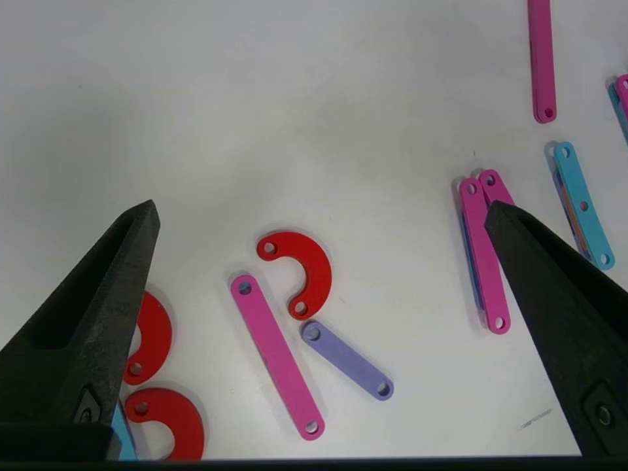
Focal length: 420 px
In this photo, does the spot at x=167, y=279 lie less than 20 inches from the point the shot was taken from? yes
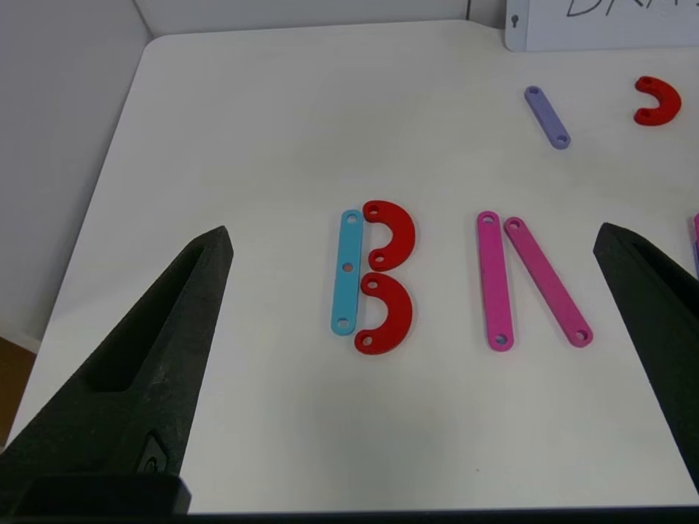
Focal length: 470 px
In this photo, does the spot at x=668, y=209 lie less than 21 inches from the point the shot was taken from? yes
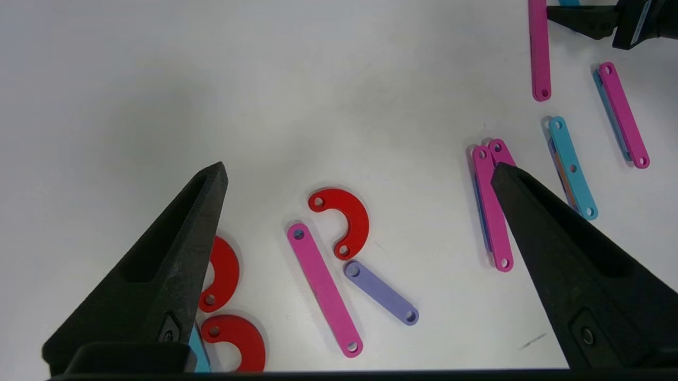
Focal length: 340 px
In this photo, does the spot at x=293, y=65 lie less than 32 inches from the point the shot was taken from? yes
